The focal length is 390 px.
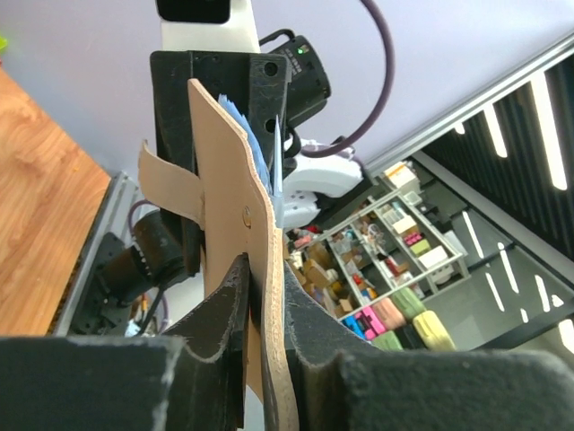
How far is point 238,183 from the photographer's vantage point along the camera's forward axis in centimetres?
13.1

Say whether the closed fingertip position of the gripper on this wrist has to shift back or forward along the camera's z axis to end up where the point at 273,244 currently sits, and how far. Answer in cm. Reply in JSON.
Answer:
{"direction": "back", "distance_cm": 4.1}

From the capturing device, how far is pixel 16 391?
0.098ft

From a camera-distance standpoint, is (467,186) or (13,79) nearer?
(13,79)

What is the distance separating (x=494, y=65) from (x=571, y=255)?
4.147 m

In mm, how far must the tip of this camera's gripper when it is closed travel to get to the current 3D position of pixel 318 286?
4604

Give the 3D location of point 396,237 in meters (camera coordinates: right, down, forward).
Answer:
(1.327, 0.268, 4.788)

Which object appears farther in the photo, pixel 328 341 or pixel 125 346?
pixel 328 341

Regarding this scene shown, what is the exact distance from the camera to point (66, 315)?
41.7 cm

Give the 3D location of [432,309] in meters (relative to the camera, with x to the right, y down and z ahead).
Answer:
(1.637, 1.059, 4.442)

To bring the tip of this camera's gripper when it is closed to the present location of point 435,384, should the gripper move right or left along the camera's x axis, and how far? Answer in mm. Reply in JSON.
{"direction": "right", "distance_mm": 22}

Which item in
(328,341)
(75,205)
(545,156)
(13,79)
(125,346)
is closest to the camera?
(125,346)

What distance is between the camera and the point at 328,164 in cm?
49.0

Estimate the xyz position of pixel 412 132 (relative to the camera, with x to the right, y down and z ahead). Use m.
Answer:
(0.263, -0.175, 0.834)

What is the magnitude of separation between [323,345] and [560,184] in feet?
13.792

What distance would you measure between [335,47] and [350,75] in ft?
0.202

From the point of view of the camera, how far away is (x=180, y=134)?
200 mm

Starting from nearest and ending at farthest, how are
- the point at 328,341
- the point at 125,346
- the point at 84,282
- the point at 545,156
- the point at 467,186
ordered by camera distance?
the point at 125,346 < the point at 328,341 < the point at 84,282 < the point at 545,156 < the point at 467,186

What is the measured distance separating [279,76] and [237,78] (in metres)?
0.025

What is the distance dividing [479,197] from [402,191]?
3.036 ft

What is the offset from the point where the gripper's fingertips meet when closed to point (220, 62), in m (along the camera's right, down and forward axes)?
(-0.029, -0.106, 0.070)

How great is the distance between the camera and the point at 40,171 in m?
0.518

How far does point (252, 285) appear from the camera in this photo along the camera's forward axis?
0.377ft

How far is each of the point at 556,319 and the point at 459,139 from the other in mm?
2180

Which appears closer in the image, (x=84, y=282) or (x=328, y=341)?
(x=328, y=341)

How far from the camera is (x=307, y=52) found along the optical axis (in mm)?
300

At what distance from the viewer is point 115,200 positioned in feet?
2.160
